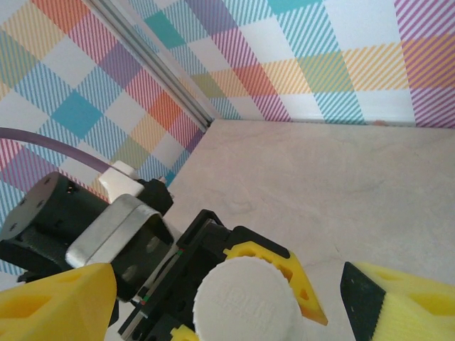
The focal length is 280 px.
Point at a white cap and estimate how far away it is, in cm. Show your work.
Location: (245, 302)
Edges: (195, 298), (295, 298)
Span in the image = 295 - 195 = 100 px
Actual span ≈ 4.0 cm
Depth = focal length * actual span / span in the image = 280 * 4.0 / 100 = 11.2 cm
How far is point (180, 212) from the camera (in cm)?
71.8
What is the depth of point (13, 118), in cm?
60.8
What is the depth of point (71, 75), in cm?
66.9
